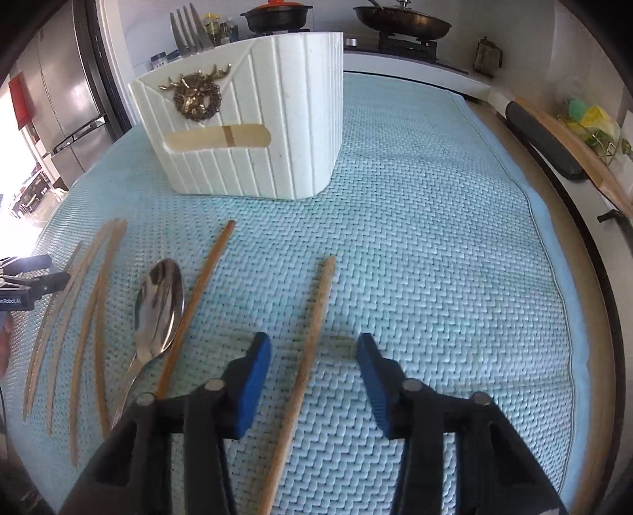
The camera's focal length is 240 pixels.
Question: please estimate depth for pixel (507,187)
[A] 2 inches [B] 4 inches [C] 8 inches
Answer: [C]

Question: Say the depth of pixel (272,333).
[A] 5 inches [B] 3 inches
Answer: [A]

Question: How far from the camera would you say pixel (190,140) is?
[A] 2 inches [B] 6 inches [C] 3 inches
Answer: [B]

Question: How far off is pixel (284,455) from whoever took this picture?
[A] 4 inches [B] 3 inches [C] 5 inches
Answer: [A]

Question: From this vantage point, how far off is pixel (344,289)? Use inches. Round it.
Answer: 6 inches

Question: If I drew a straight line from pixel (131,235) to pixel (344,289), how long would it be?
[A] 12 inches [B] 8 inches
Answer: [B]

